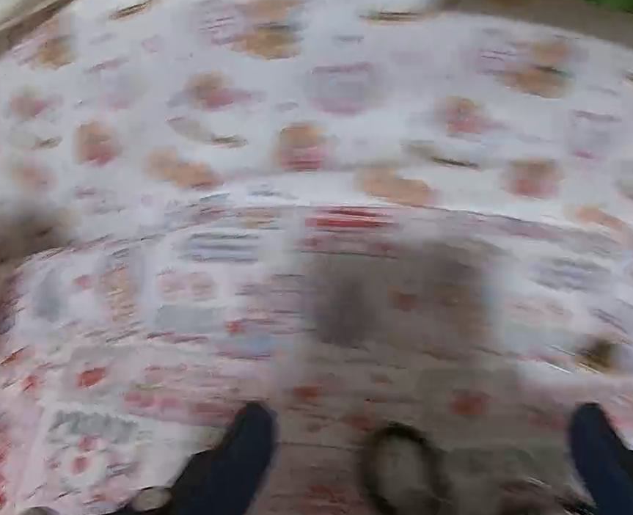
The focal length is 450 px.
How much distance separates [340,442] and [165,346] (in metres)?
0.10

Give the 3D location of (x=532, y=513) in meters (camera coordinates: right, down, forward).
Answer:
(0.073, 0.093, 0.129)

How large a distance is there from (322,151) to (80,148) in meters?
0.16

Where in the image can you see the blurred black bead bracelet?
[405, 479]

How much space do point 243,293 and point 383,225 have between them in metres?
0.07

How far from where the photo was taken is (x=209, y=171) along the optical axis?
0.870 ft

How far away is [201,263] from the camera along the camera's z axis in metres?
0.22

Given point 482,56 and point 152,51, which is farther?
point 152,51

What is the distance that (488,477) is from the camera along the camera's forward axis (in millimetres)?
141

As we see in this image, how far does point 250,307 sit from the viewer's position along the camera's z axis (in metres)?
0.21

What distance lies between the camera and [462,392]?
17.0 cm

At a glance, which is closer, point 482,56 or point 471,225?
point 482,56

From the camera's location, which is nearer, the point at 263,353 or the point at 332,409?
the point at 332,409

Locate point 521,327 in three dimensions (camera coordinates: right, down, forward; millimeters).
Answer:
(94, 32, 191)

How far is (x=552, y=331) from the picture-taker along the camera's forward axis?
0.621 ft

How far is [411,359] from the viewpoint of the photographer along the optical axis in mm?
186

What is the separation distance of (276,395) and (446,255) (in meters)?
0.10

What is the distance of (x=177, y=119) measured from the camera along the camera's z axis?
24.1cm
